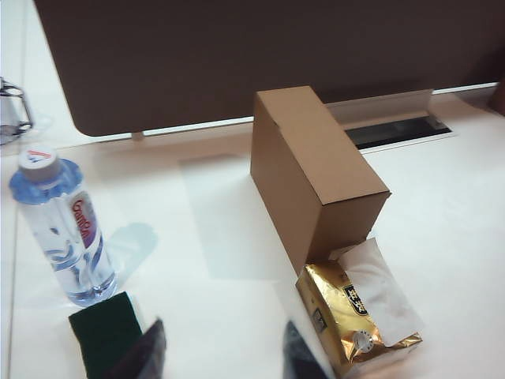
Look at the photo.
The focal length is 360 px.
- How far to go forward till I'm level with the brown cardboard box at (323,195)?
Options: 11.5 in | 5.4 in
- 11.5 in
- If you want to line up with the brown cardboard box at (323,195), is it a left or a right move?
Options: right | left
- right
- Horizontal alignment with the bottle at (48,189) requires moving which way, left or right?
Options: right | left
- left
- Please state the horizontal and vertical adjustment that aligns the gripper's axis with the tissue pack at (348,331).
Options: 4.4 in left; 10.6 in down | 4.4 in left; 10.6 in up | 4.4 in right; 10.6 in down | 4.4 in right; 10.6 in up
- 4.4 in right; 10.6 in down
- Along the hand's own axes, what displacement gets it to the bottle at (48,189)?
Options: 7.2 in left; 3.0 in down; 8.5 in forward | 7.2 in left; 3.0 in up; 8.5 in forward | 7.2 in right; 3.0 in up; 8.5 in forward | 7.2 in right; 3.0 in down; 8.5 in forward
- 7.2 in left; 3.0 in down; 8.5 in forward
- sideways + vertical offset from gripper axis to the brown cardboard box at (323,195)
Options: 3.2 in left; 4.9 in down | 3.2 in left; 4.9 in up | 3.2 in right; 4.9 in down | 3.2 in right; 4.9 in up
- 3.2 in right; 4.9 in down
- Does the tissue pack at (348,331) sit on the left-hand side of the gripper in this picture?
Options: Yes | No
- No
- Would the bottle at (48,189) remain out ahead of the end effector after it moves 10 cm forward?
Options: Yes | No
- Yes
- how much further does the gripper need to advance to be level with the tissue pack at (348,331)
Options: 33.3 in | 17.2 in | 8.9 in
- 8.9 in
